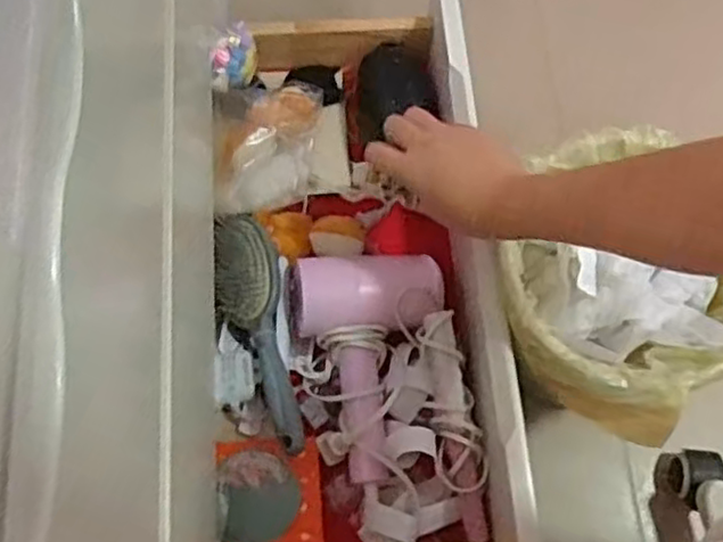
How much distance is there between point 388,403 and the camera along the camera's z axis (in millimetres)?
653

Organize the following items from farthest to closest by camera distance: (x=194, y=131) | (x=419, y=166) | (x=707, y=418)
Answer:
(x=707, y=418), (x=194, y=131), (x=419, y=166)

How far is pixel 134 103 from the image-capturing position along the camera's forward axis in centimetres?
69.5

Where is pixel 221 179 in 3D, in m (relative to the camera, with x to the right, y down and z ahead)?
(-0.131, -0.086, 0.704)

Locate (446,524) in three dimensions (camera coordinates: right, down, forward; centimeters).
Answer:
(7.3, 21.6, 64.4)

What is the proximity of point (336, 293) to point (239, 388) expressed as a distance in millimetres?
120

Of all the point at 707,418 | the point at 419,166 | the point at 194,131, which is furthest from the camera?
the point at 707,418

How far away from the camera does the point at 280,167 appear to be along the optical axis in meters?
0.713

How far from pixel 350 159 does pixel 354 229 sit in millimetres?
87

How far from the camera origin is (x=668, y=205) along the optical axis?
0.400m

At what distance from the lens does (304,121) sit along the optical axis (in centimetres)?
73.6

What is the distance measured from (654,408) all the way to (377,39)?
0.441 metres

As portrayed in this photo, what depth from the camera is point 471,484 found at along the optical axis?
0.638m

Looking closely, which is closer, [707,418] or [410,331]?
[410,331]

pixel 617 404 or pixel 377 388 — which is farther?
pixel 377 388

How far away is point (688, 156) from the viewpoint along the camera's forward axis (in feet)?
1.294

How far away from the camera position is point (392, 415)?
0.667m

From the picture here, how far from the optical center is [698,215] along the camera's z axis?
1.259 ft

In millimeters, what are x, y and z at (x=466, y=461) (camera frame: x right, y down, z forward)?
(90, 163, 645)

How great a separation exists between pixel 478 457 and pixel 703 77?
725 millimetres

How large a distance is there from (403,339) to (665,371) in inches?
8.69

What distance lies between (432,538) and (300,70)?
48.9 cm

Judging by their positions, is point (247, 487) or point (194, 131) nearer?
point (247, 487)
